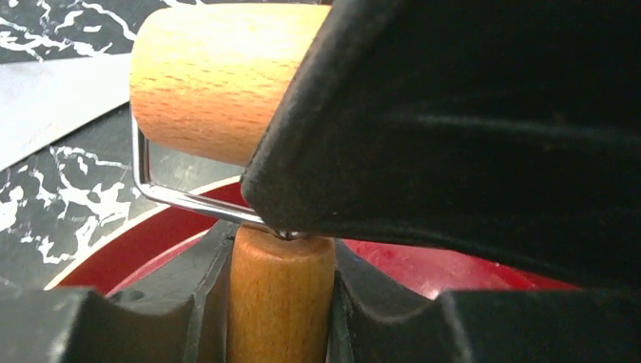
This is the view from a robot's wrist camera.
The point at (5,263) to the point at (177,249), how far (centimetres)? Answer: approx. 8.4 cm
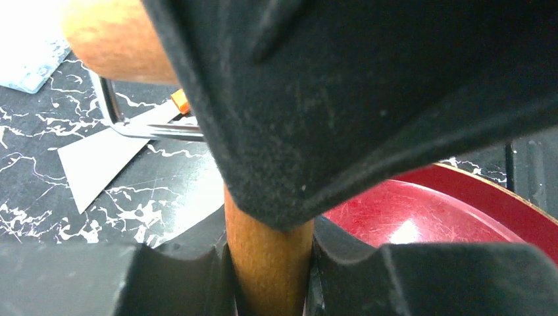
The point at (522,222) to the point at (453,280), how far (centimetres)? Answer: approx. 21.8 cm
